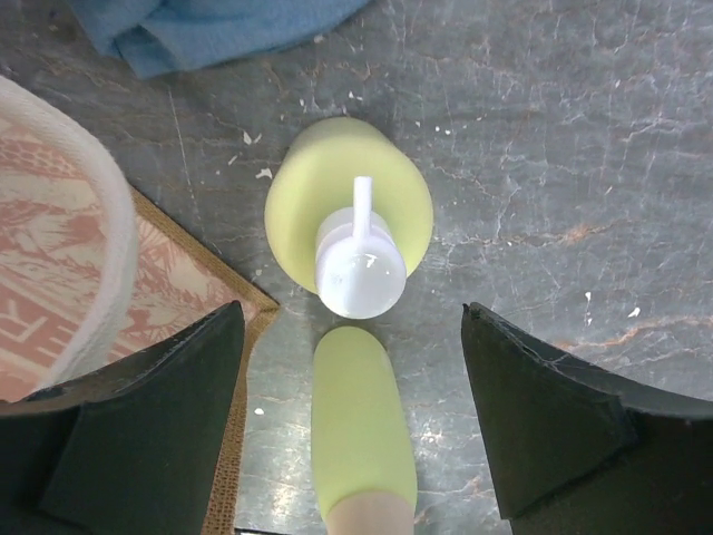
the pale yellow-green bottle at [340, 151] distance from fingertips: 7 centimeters
